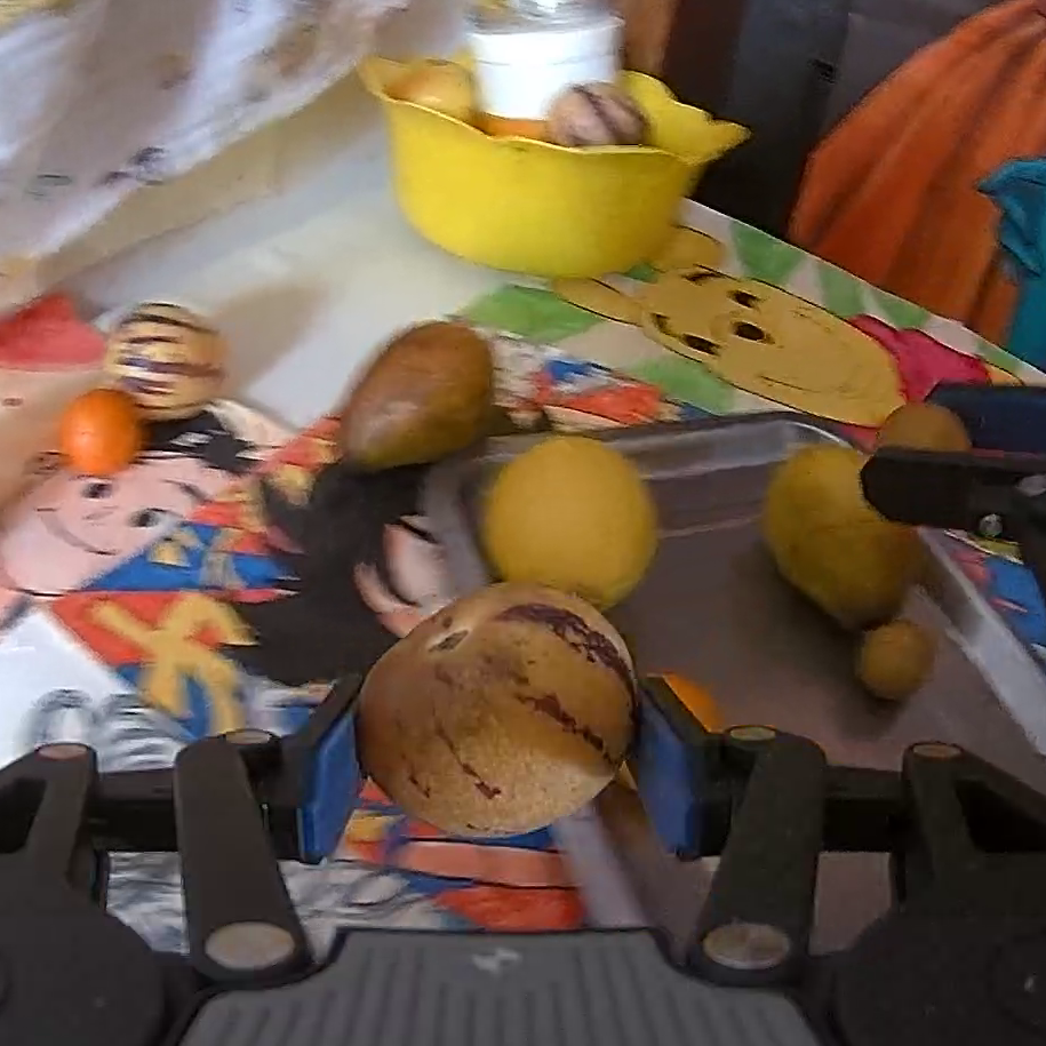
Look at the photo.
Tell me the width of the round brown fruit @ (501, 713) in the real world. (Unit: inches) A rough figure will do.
2 inches
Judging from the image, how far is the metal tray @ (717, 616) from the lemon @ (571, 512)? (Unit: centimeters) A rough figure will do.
7 centimeters
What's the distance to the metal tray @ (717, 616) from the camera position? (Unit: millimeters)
295 millimeters
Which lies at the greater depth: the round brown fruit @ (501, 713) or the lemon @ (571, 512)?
the lemon
